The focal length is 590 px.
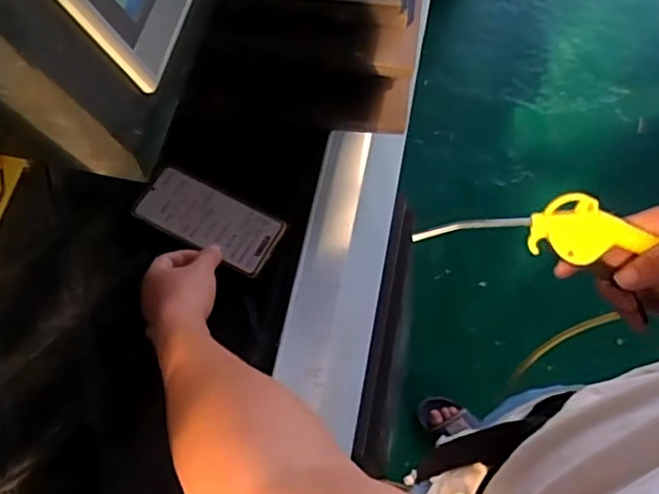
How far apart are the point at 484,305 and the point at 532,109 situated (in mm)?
680

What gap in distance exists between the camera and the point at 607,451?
31.2 centimetres

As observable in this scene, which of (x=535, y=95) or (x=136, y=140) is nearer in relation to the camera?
(x=136, y=140)

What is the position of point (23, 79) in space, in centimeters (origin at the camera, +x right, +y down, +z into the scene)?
(-15.1, -8.3, 28.8)

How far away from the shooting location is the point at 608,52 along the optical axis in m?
1.954

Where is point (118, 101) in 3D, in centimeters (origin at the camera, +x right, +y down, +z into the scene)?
(-11.9, -8.2, 33.0)

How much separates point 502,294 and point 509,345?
131 mm

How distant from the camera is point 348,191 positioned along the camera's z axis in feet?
2.397

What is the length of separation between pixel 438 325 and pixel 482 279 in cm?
16.8

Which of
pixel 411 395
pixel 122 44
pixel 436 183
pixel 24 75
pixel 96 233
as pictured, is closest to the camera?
pixel 24 75

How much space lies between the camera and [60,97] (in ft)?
0.976

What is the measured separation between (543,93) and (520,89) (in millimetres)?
80

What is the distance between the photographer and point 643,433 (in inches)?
11.97

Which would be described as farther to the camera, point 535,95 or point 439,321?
point 535,95

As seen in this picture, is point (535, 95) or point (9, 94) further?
point (535, 95)

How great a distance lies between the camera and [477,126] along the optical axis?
5.699 feet

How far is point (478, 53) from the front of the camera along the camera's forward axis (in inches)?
72.38

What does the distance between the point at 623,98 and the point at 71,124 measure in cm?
190.3

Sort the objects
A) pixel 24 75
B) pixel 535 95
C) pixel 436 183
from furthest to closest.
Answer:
pixel 535 95, pixel 436 183, pixel 24 75

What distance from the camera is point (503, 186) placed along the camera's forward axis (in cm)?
165.8

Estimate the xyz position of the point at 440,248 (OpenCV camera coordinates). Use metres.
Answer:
(0.281, 0.005, 1.511)

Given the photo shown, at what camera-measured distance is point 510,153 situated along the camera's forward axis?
1.730 m

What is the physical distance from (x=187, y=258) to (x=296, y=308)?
0.440 ft
